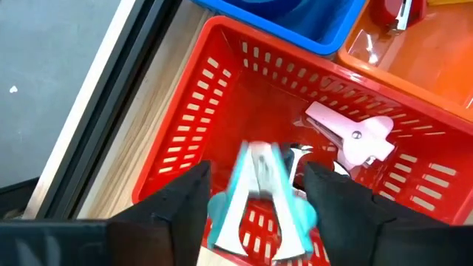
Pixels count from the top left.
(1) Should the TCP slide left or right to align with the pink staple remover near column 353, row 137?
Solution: It's right for the pink staple remover near column 353, row 137.
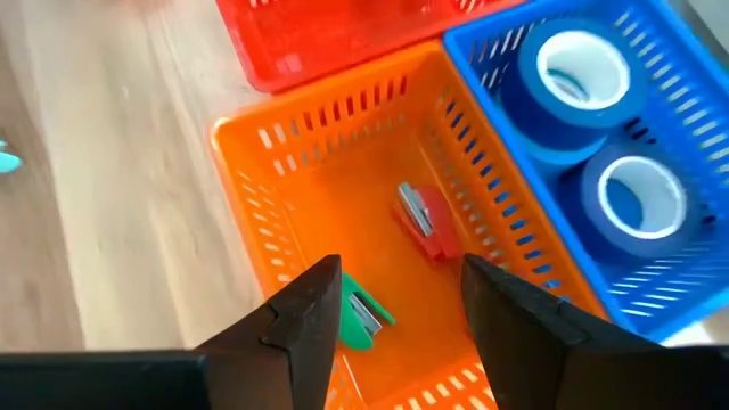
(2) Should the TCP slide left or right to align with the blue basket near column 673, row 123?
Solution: It's right for the blue basket near column 673, row 123.
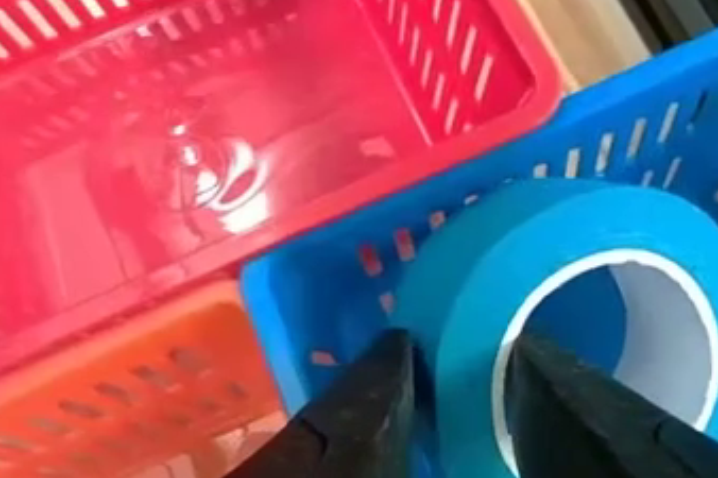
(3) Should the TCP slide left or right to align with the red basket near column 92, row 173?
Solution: It's left for the red basket near column 92, row 173.
